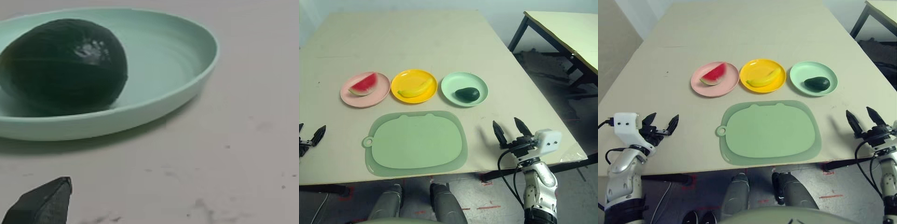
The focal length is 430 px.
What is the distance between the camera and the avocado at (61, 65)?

218 millimetres

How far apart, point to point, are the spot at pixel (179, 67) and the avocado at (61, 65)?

97 millimetres

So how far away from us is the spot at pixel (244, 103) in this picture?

260 millimetres

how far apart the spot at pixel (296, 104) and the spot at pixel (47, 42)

147 millimetres

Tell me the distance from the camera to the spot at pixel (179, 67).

290 millimetres

